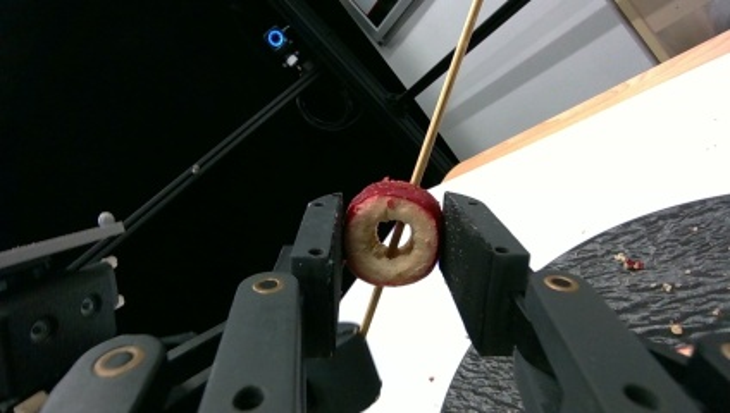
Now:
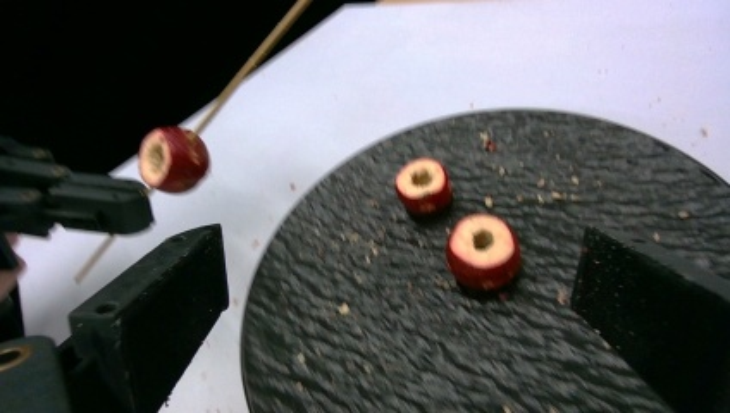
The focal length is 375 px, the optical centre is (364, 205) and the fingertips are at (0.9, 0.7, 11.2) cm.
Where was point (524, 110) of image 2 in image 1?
[649, 215]
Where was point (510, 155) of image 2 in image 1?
[665, 266]
